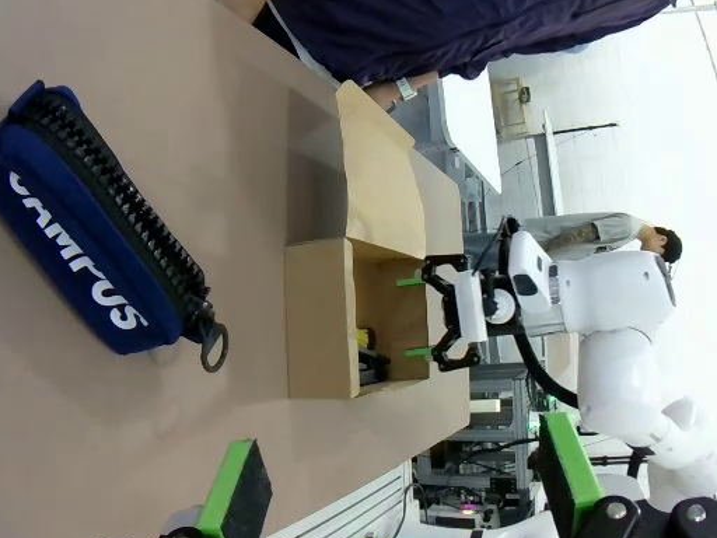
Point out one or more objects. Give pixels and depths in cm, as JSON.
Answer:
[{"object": "box", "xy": [319, 317], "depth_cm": 56.8}, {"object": "navy blue zip pouch", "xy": [81, 248], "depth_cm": 30.8}]

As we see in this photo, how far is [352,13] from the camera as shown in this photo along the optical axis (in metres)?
0.685

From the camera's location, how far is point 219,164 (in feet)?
1.674

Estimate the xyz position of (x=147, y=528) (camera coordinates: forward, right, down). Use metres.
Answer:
(0.374, -0.187, 0.221)

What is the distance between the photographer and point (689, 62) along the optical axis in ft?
11.393

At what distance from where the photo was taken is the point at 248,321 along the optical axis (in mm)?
532

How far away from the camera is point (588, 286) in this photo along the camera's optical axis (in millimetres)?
524

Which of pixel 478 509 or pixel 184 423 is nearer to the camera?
pixel 184 423

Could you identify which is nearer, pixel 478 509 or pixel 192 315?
pixel 192 315

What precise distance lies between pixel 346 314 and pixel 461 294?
126mm

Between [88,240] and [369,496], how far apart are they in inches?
33.34

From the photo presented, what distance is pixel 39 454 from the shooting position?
0.301 metres

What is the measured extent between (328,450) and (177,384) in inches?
10.62

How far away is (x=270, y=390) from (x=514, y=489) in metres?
2.533

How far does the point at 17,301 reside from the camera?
1.000 ft

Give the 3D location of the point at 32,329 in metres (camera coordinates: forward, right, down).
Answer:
(0.314, -0.237, 0.041)

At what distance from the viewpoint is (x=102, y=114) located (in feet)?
1.249

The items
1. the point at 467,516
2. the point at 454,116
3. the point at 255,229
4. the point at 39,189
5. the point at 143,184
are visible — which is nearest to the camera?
the point at 39,189
